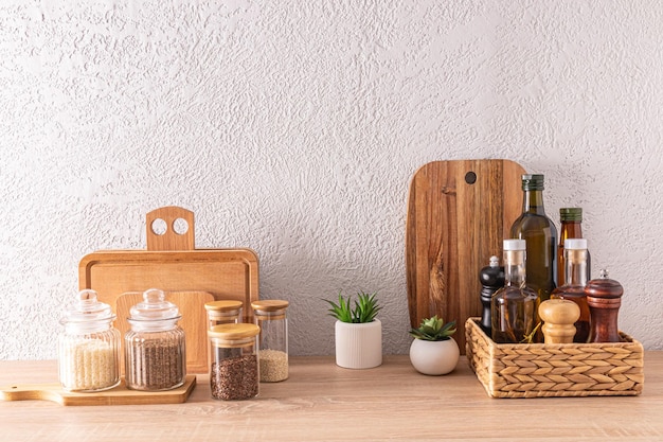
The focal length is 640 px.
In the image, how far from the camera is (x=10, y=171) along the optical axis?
127 cm

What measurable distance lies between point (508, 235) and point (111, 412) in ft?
2.56

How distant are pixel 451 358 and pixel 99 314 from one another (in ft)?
1.98

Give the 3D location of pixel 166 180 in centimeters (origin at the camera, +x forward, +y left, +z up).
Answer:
(127, 33, 8)

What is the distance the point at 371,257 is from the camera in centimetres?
128

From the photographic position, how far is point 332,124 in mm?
1266

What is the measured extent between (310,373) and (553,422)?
43 cm

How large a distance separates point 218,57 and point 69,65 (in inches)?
11.7

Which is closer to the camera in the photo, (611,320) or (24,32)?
(611,320)

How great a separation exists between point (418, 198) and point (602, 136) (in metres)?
0.39

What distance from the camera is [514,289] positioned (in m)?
1.05

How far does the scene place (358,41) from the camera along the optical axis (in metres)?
1.26

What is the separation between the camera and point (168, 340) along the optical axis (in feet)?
3.41

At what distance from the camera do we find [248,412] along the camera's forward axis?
37.2 inches

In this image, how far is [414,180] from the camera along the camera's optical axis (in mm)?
1247

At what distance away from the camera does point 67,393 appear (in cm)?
101

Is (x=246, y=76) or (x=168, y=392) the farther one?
(x=246, y=76)

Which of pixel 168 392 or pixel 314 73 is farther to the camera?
pixel 314 73

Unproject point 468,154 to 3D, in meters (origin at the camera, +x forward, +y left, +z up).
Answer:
(1.27, -0.27, 0.13)

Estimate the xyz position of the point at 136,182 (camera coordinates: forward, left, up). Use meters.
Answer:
(1.27, 0.39, 0.08)

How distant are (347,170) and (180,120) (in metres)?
0.35
